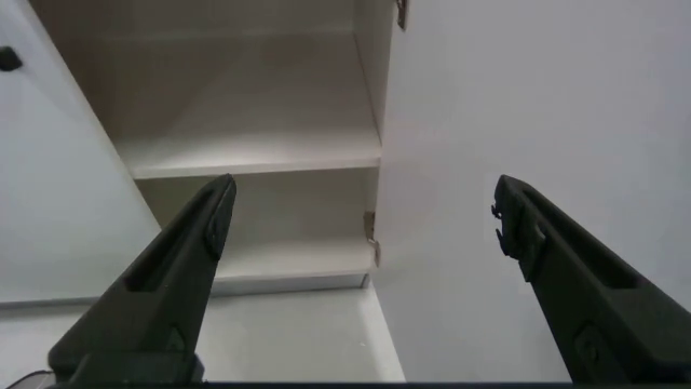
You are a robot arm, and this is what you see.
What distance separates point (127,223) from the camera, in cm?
Roughly 54.6 cm
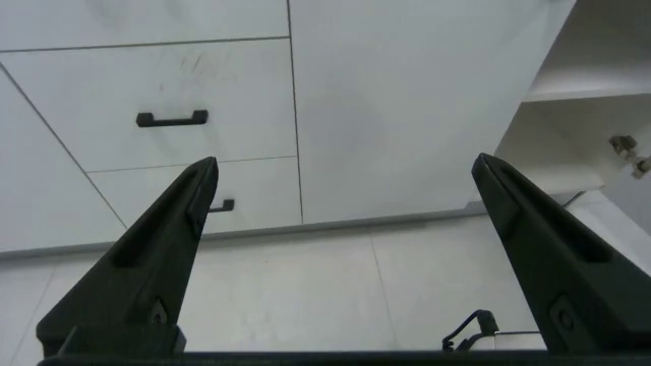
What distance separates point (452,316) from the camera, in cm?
Roughly 70.8 cm
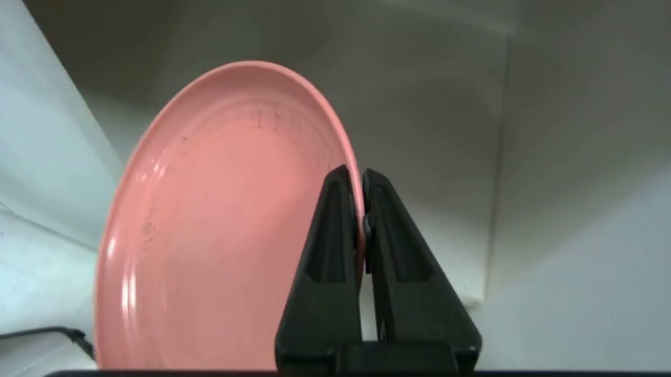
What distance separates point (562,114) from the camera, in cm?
Roughly 26.4 cm
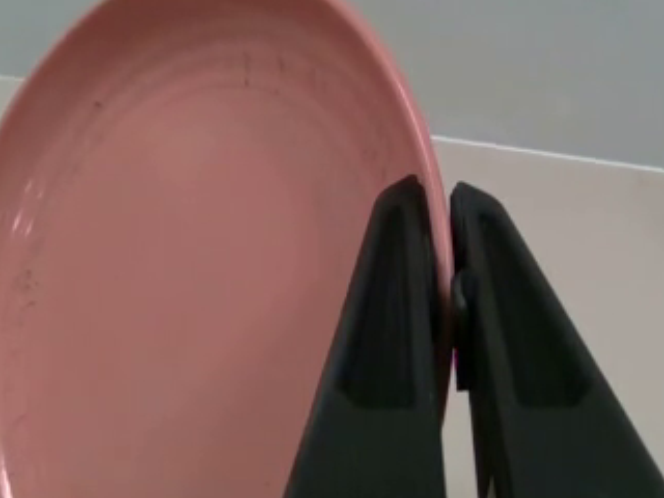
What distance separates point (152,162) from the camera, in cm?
Roughly 17.3 cm
